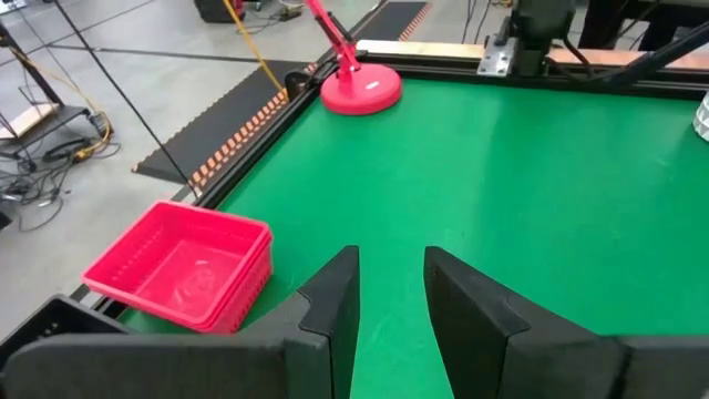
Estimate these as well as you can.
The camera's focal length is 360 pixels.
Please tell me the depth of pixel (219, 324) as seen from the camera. 32.4 centimetres
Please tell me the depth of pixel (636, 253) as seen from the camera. 36.1 centimetres
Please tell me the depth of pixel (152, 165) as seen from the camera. 207.4 centimetres
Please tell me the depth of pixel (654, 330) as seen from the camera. 30.5 centimetres
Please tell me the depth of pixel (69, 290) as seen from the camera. 149.5 centimetres
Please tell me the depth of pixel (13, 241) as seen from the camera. 176.0 centimetres
